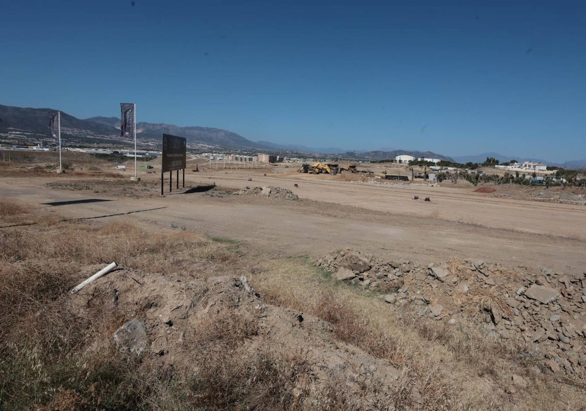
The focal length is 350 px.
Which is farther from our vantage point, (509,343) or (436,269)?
(436,269)

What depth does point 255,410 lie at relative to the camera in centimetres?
375

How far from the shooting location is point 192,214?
20062 mm

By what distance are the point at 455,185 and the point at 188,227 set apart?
1855 inches

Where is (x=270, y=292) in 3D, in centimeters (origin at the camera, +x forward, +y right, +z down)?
(772, -49, 190)

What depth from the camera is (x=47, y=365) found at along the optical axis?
3998mm

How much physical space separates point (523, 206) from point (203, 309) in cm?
3621

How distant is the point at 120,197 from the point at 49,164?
4264 centimetres

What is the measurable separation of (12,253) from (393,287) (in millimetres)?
9148

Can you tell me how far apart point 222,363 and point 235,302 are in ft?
4.84

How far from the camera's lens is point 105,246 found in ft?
34.5

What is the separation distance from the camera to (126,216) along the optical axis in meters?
18.0

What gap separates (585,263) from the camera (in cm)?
1352

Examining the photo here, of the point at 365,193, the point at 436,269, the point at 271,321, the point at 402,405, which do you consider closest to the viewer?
the point at 402,405

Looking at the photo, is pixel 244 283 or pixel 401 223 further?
pixel 401 223

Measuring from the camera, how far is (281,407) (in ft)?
12.3

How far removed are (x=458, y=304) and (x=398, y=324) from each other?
196 centimetres

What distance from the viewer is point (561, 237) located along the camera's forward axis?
19062mm

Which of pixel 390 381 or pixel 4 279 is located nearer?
pixel 390 381

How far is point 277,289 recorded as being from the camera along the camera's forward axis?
8.16 metres

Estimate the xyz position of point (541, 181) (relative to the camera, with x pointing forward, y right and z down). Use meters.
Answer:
(54.25, 38.19, -3.72)

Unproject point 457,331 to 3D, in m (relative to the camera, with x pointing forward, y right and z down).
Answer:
(7.46, 3.49, 2.66)

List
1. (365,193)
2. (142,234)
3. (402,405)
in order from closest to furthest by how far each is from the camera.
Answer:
(402,405)
(142,234)
(365,193)
